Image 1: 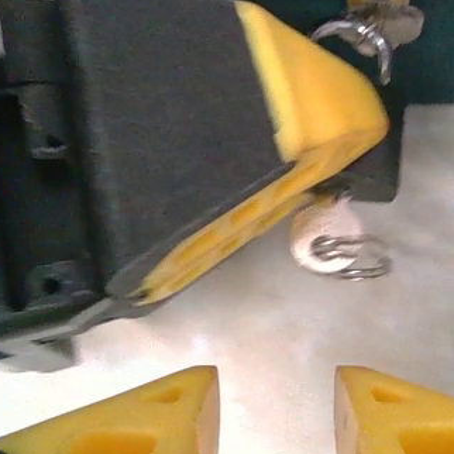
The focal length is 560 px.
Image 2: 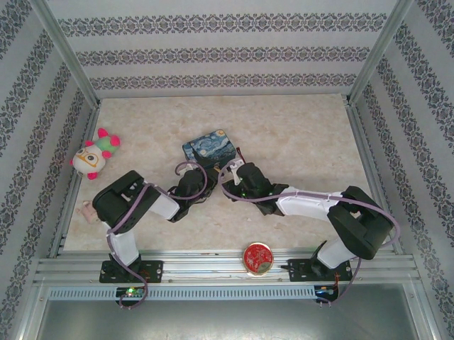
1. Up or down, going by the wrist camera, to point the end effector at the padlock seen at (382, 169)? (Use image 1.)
Up, toward the padlock seen at (382, 169).
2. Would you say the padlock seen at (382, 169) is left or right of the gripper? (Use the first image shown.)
Right!
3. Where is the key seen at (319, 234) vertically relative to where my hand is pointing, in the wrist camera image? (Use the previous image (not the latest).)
0.8 cm up.
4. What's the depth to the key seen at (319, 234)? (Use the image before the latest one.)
I'd estimate 12.6 cm.
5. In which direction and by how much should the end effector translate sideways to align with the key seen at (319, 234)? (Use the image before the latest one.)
1.0 cm right.
